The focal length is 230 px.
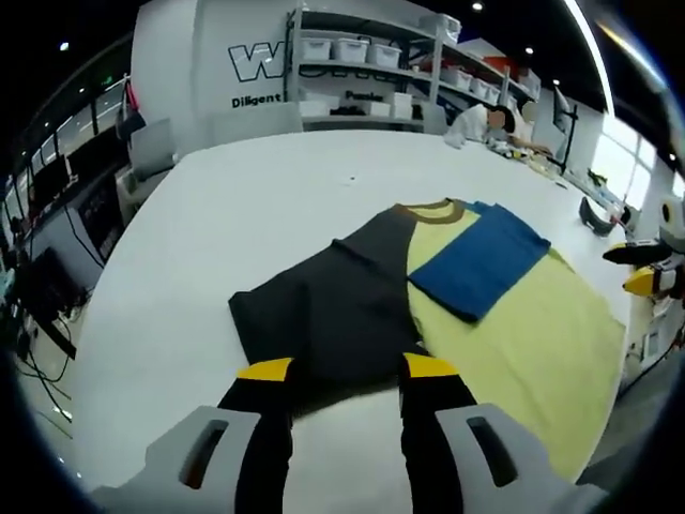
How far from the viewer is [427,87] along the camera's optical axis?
7.203 ft

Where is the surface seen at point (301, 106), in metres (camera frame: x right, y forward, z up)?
(-0.392, 1.576, 1.272)

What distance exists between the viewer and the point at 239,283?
0.21 m

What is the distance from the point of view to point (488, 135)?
1.40m

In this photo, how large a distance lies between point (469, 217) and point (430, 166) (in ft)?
0.93

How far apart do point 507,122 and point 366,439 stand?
7.013 feet

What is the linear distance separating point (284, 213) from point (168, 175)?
21.00 inches

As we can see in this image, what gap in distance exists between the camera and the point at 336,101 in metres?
1.91

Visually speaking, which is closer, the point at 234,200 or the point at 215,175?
the point at 234,200

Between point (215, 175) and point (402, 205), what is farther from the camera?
point (215, 175)

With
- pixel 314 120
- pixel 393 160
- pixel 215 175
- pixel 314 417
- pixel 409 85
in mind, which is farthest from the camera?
pixel 409 85

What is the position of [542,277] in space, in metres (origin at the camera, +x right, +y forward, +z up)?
(0.282, 0.239, -0.029)

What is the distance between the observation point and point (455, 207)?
35.9 cm

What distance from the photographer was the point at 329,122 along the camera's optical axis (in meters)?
2.11

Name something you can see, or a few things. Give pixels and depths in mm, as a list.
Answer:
- blue sleeve (481, 260): 253 mm
- person (481, 123): 1335 mm
- white table (213, 236): 273 mm

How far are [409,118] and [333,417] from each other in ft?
8.64

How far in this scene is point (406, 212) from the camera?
12.94 inches

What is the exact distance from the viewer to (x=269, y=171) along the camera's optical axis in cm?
45.6
